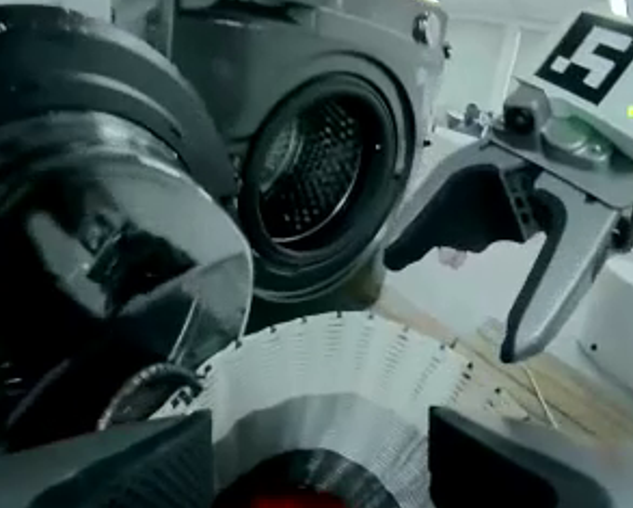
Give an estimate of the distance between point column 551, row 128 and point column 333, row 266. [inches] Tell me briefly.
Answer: Straight line: 23.7 inches.
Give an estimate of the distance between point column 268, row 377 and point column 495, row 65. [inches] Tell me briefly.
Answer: Straight line: 264.4 inches.
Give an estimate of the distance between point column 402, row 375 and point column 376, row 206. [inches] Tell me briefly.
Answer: Straight line: 16.6 inches.
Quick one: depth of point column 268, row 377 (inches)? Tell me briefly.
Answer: Point column 268, row 377 sits about 14.1 inches away.
